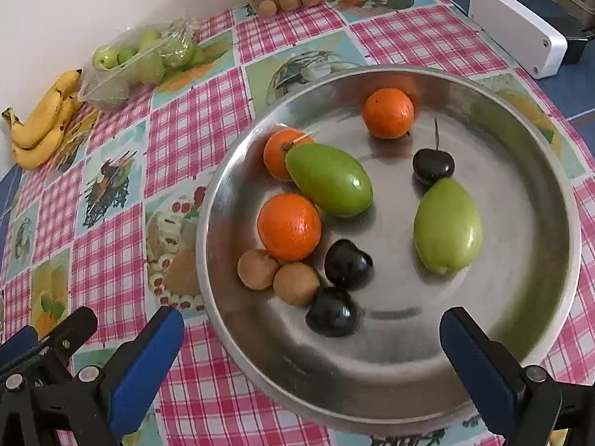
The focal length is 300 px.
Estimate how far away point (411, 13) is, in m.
0.265
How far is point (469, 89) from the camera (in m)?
0.175
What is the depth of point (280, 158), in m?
0.195
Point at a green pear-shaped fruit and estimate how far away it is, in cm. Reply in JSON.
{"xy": [334, 180], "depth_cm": 16.9}
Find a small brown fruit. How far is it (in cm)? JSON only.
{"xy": [296, 283], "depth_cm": 17.0}
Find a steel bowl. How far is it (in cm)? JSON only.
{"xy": [386, 379], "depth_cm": 15.0}
